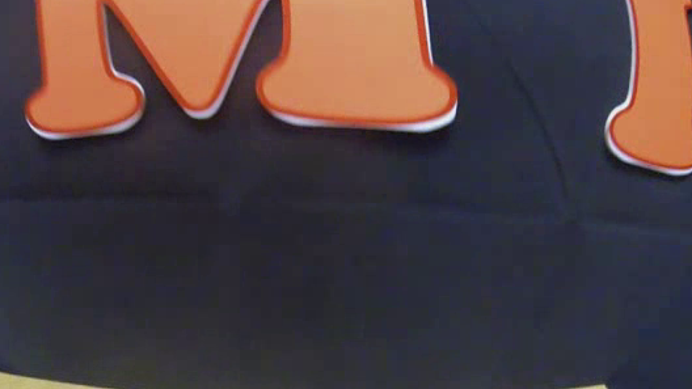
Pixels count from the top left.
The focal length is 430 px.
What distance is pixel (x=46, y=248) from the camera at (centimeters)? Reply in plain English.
Along the camera's viewing axis, pixel (x=46, y=248) is 35.8 centimeters out.
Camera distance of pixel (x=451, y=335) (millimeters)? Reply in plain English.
Measured from the camera, pixel (x=451, y=335) is 435 millimeters away.
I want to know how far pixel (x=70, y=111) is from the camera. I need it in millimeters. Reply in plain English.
The z-distance from the camera to pixel (x=70, y=111) is 307 millimeters.
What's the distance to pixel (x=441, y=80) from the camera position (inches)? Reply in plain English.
In this image, the depth of pixel (x=441, y=80) is roughly 12.5 inches.
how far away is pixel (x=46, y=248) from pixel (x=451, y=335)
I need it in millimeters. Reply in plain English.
The distance of pixel (x=451, y=335) from pixel (x=46, y=248) is about 460 millimeters.
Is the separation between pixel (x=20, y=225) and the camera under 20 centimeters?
no
